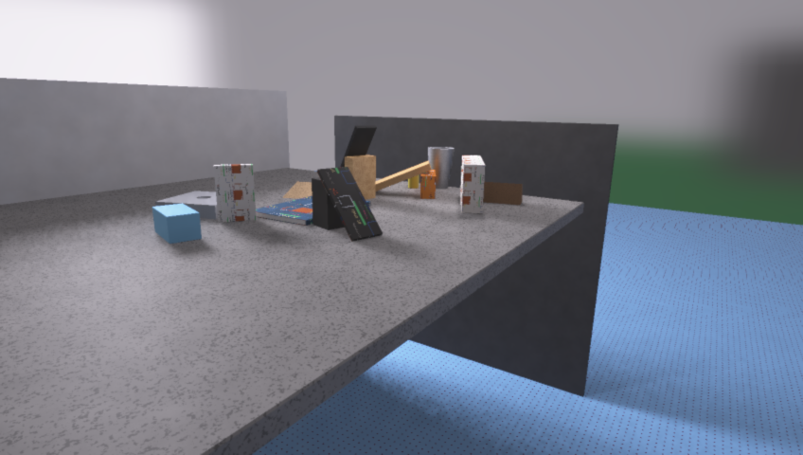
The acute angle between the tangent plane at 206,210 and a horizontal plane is 90 deg.
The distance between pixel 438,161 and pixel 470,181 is 32.5 cm.
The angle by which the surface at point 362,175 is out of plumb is 0 deg.
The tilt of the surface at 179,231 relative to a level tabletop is 90 deg.
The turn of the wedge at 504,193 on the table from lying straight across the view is 19 deg.
